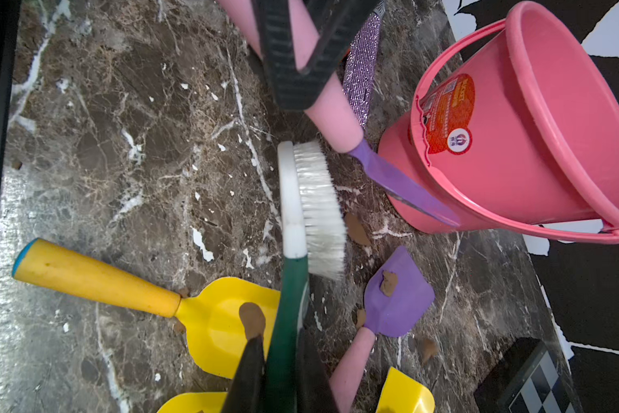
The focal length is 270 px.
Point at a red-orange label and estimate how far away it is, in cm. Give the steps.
Location: (447, 105)
Opposite edges: (447, 80), (447, 150)
Span in pixels = 150 − 80 = 70 px
True span ≈ 7.4 cm
Distance = focal length × true span ÷ span in pixels = 270 × 7.4 ÷ 70 = 28.5 cm
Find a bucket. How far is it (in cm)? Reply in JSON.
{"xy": [514, 140], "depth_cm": 22.1}
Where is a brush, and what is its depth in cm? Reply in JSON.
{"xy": [312, 220], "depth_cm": 12.2}
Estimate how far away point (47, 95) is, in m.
0.220
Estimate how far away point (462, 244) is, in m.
0.405
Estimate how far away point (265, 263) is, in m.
0.264
